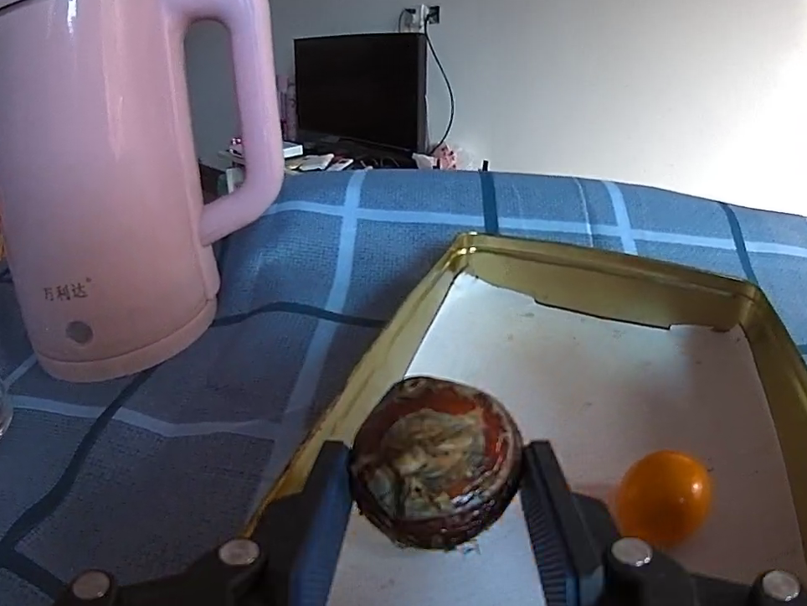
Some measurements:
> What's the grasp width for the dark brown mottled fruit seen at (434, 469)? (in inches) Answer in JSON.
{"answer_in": 1.4}
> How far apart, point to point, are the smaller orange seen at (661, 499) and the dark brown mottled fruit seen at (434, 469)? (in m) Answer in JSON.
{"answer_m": 0.099}
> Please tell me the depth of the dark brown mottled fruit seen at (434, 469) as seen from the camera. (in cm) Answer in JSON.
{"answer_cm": 10.3}
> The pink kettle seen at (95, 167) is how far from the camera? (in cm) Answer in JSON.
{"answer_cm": 21.0}
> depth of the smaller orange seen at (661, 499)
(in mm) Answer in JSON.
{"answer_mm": 157}
